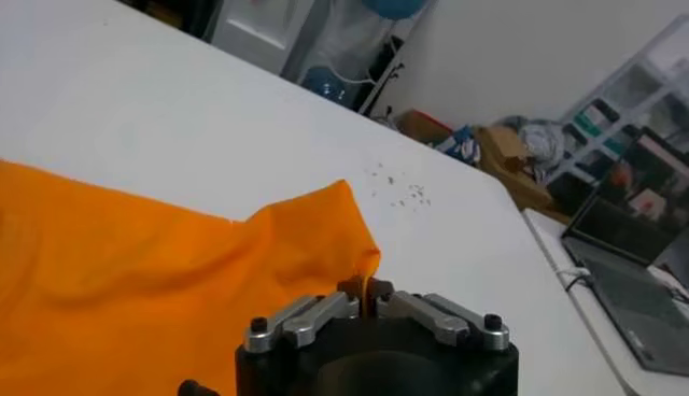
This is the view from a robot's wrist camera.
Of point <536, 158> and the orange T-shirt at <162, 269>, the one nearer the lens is the orange T-shirt at <162, 269>.
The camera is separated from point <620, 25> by 1.847 m.
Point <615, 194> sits 0.687 m from the camera.
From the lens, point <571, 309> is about 0.554 m away.
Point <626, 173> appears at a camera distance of 0.669 m.
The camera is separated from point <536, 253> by 0.618 m.
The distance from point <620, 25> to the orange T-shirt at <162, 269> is 2.449 m.
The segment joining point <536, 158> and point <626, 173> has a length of 1.567 m.
